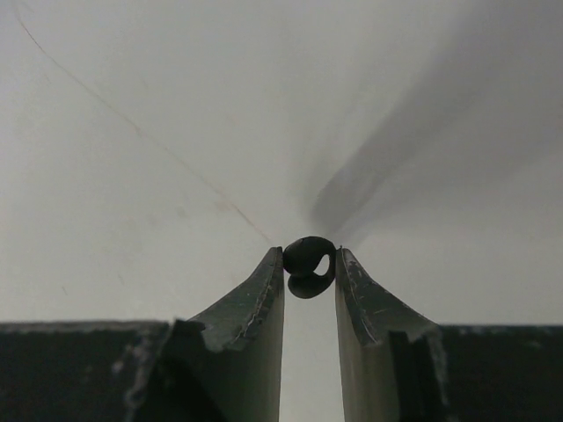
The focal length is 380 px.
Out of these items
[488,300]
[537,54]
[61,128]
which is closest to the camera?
[537,54]

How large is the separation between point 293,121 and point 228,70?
3.3 centimetres

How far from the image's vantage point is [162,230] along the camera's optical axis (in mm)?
176

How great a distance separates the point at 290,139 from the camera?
0.504 ft

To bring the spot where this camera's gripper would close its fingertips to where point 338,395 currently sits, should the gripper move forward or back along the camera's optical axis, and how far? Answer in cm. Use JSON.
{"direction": "forward", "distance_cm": 3.1}

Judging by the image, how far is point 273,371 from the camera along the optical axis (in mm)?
102

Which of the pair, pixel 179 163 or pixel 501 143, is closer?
pixel 501 143

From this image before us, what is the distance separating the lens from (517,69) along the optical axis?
0.130 meters

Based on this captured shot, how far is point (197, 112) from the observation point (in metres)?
0.159

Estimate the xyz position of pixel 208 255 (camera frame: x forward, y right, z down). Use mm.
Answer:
(175, -33, 20)

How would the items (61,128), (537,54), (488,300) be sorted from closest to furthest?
(537,54) < (488,300) < (61,128)

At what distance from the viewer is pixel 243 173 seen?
16.2cm

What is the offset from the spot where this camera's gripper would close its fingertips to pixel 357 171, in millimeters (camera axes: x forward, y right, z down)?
(2, 19, -34)

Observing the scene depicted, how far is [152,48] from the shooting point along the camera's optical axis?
0.156 m

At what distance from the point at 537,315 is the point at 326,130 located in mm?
118

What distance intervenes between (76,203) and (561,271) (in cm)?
21.3

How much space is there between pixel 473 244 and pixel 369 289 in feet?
0.248

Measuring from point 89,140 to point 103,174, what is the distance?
16 millimetres

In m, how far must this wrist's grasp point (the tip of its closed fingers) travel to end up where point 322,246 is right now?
0.006

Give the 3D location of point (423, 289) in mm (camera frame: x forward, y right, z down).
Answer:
(158, 61, 34)

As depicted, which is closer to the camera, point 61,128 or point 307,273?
point 307,273

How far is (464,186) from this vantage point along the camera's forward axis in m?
0.144

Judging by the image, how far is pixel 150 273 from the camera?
183 mm

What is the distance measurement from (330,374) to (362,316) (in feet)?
0.365

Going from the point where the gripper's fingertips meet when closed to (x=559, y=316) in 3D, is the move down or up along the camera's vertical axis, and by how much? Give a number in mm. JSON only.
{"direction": "down", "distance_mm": 27}

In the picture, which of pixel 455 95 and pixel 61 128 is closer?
pixel 455 95

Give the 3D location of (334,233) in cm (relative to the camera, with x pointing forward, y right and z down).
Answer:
(16.0, 2.3, 1.0)
